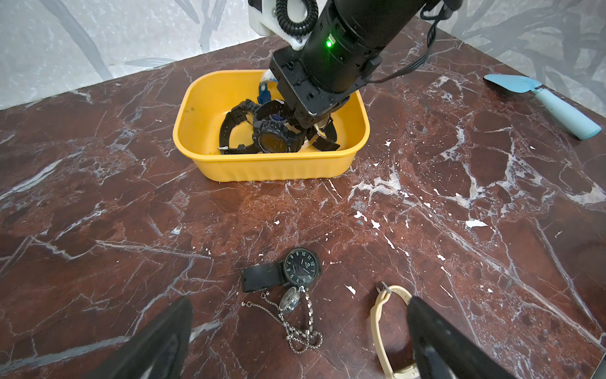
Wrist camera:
From the lens, the black round-dial watch at (301, 266) is about 9 inches away.
